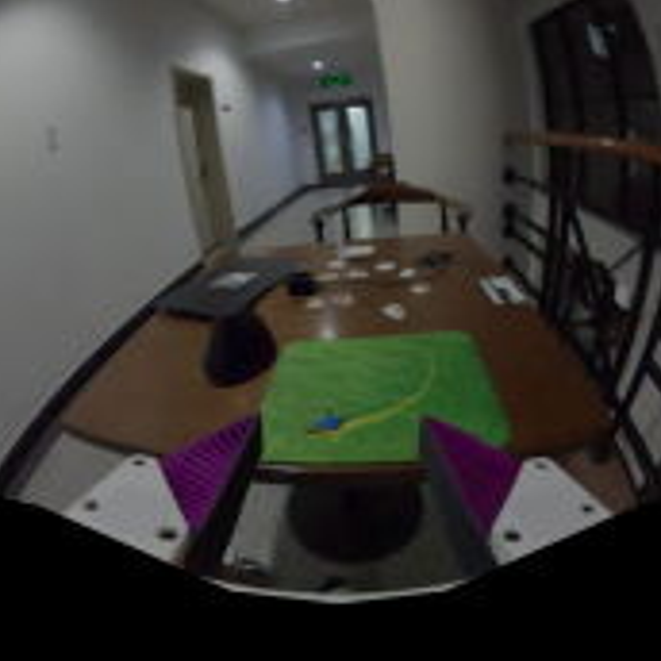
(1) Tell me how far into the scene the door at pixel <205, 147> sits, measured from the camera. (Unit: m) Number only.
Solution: 3.16
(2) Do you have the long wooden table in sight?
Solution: Yes
